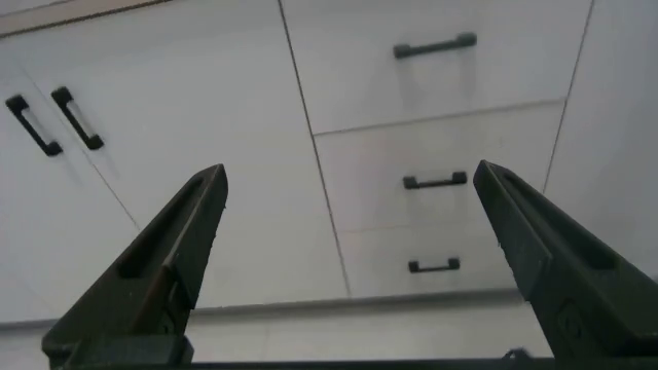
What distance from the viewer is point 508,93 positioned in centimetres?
49.4

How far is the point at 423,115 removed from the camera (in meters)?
0.52

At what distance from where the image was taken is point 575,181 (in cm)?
59.2

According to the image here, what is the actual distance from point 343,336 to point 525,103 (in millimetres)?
655

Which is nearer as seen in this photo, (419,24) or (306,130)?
(419,24)

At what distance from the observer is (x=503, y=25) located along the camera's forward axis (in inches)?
17.31

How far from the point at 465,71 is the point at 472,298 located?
0.63m

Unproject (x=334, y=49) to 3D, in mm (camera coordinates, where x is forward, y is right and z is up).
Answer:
(465, 13, 196)

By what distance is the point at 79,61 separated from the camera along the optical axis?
485mm

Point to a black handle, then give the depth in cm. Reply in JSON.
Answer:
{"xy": [435, 45], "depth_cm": 44.5}

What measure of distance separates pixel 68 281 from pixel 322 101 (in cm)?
76.7

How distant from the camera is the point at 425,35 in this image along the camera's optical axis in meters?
0.45

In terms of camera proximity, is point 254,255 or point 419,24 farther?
point 254,255

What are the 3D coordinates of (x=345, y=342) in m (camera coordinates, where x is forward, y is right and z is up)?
(0.827, 0.051, -0.376)

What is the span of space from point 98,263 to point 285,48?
65.5 centimetres

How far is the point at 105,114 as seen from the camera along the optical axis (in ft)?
1.76

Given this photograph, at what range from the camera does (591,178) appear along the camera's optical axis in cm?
58.9
